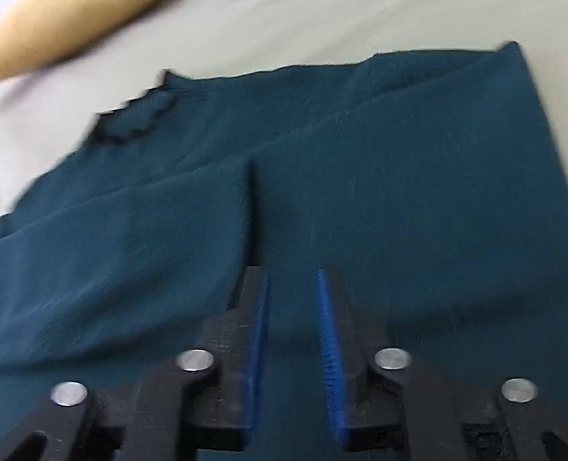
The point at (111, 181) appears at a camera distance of 316 mm.
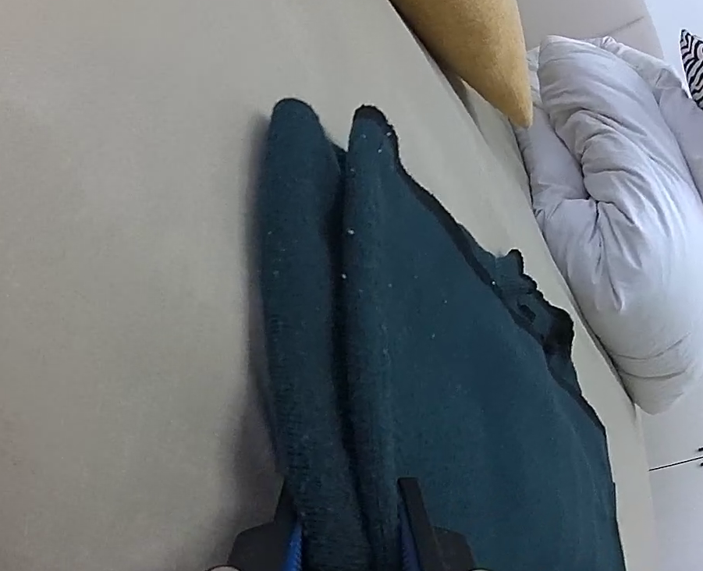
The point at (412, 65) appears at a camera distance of 337 mm.
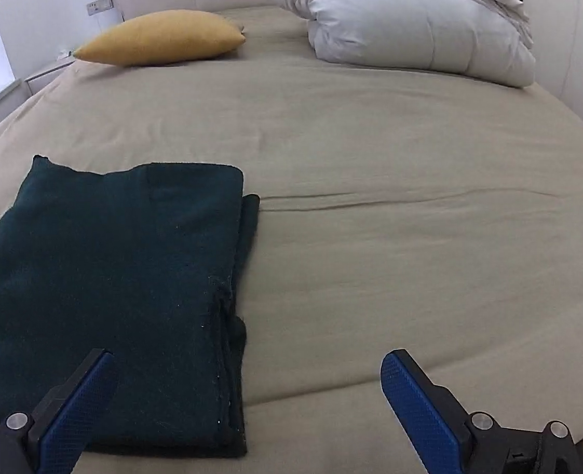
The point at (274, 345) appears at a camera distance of 160 mm.
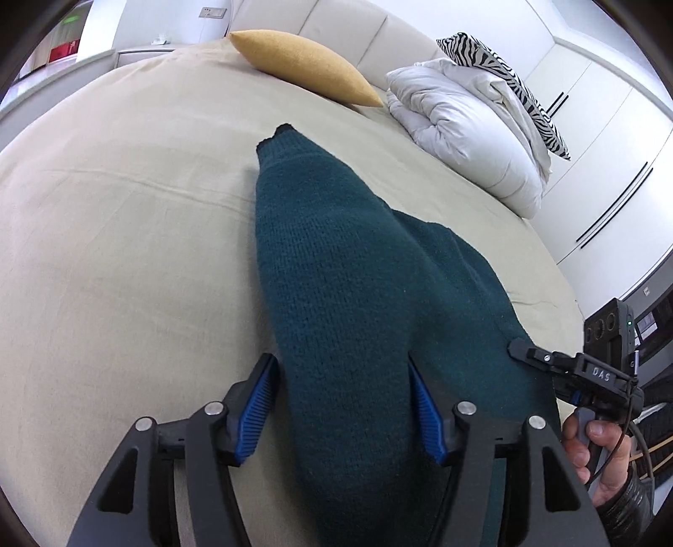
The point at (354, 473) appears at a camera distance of 75 mm.
